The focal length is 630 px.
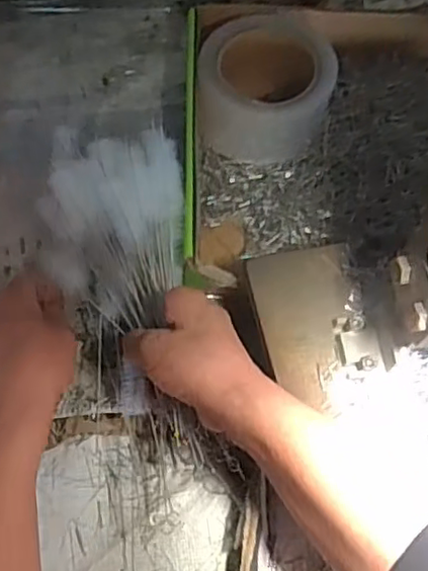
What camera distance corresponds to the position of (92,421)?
1.451 ft

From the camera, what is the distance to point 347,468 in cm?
38.6

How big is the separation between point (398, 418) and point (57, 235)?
0.270m

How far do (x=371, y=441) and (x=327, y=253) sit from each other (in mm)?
132

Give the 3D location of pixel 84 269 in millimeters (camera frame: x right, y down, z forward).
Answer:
(-99, -11, 477)

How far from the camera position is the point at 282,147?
0.568 meters

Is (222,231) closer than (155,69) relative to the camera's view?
Yes

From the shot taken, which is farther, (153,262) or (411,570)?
(153,262)

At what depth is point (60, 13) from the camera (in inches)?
25.15

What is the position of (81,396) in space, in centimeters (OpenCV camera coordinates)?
(-9.7, 8.1, 44.5)

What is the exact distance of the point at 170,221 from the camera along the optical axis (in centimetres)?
46.6

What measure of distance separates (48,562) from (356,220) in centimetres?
35.1

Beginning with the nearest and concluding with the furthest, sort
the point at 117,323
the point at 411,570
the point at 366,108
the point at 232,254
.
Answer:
1. the point at 411,570
2. the point at 117,323
3. the point at 232,254
4. the point at 366,108

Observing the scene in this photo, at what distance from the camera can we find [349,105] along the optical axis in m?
0.589

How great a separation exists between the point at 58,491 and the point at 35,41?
1.396 ft

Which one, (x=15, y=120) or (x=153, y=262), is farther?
(x=15, y=120)

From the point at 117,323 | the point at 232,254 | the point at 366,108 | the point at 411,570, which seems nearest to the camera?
the point at 411,570

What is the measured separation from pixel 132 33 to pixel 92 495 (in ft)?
1.418

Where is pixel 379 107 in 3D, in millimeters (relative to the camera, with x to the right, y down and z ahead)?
(136, -145, 587)

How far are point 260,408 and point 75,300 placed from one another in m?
0.192

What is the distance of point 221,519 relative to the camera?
0.421 meters

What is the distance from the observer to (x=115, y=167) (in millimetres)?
464

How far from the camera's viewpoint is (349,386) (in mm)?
399
